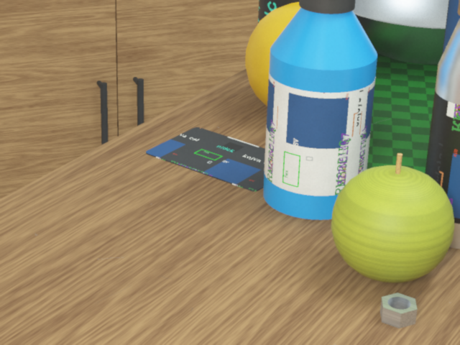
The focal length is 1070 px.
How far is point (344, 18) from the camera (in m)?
0.566
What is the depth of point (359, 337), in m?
0.496
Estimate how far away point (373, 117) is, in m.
0.736
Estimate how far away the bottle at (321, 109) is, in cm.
58.6
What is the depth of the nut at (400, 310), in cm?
50.5
